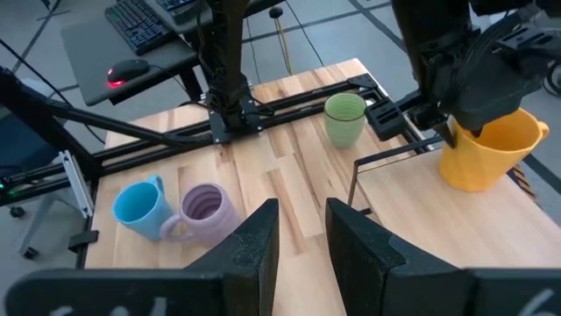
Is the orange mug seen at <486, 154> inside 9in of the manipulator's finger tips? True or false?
false
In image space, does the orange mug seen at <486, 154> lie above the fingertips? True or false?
true
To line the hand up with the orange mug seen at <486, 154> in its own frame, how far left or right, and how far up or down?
right: 9.1in, then down: 2.1in
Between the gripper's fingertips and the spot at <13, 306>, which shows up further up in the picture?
the gripper's fingertips
